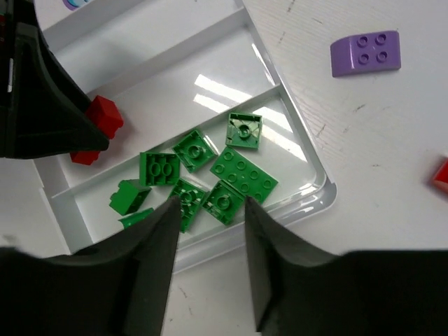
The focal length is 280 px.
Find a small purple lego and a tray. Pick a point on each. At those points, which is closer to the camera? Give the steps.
Small purple lego: pixel (372, 52), depth ≈ 25.2 cm
Tray: pixel (176, 70), depth ≈ 29.5 cm
Compare the depths: 25.2 < 29.5
Answer: small purple lego
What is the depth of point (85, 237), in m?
0.307
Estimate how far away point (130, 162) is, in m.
0.297
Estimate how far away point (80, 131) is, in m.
0.239
